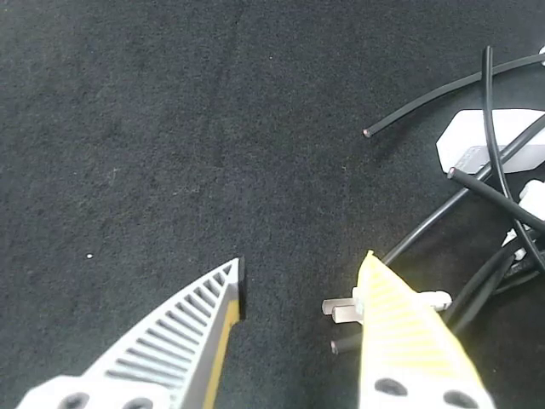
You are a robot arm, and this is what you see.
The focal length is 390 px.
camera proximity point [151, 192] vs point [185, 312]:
point [185, 312]
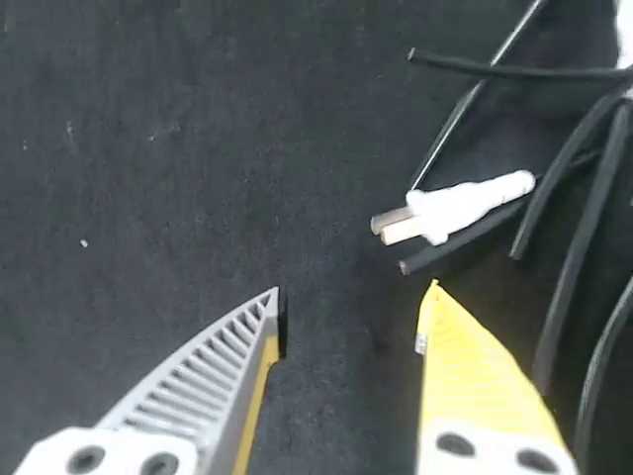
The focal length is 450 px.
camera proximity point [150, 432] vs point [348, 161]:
point [150, 432]
